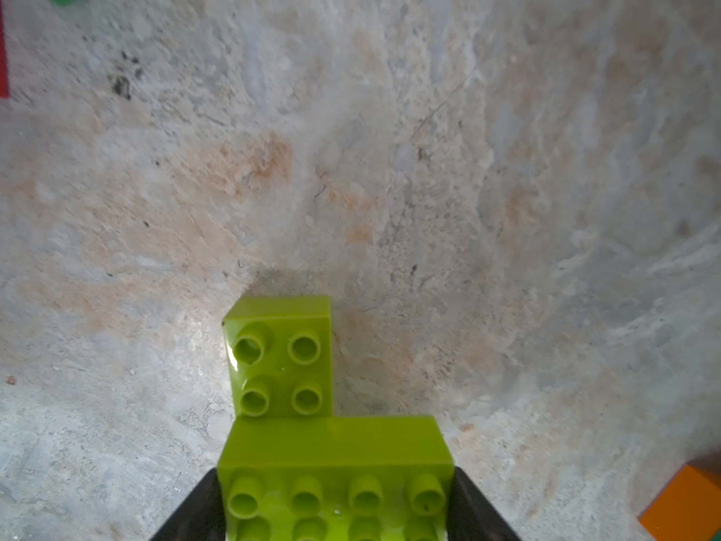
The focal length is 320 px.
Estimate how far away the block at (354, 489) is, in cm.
8.5
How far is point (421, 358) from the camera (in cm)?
11.8
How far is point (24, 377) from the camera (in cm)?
12.1
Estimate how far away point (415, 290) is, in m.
0.11
